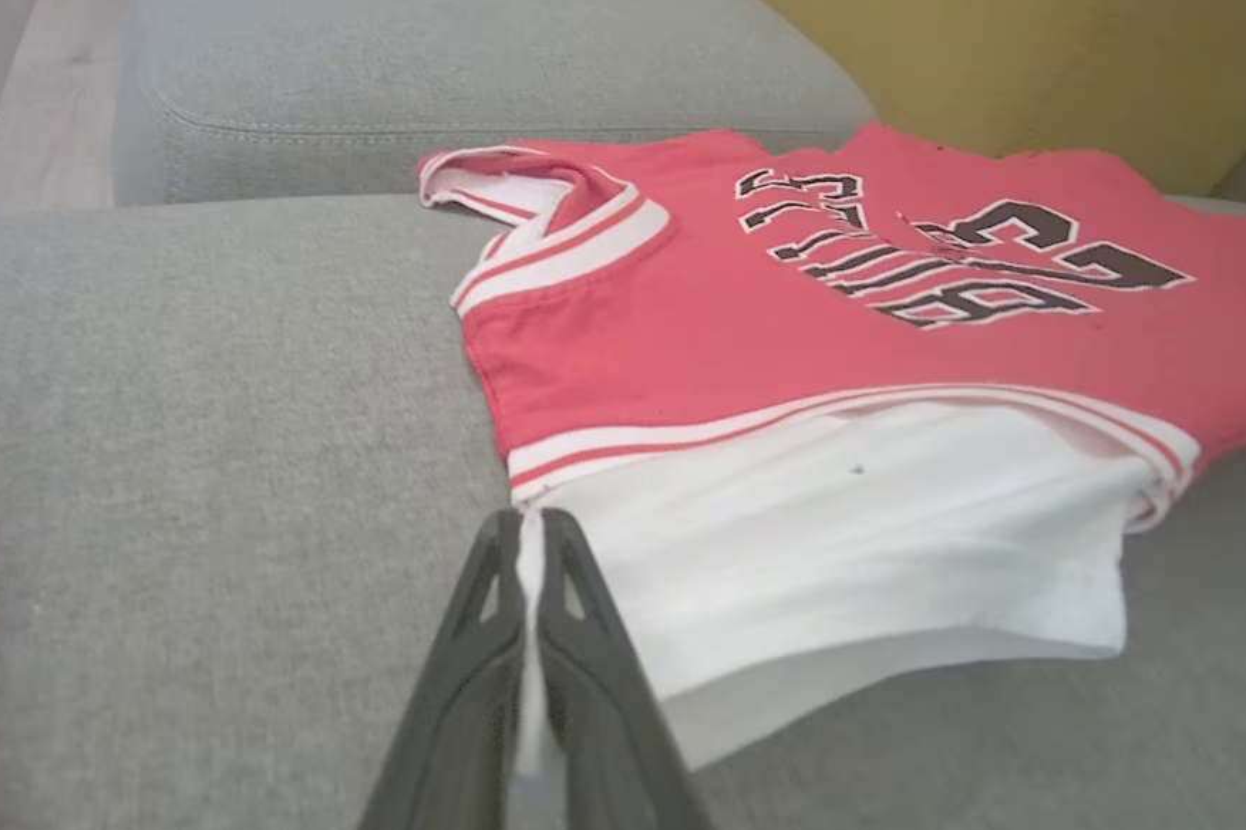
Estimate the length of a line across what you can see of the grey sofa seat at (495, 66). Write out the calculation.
Physical span ~ 51.5 cm
Edge pixels: (127, 66), (837, 66)
Apparent span = 837 - 127 = 710 px
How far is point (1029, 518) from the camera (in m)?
0.136
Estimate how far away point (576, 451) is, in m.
0.172
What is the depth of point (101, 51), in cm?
113.0
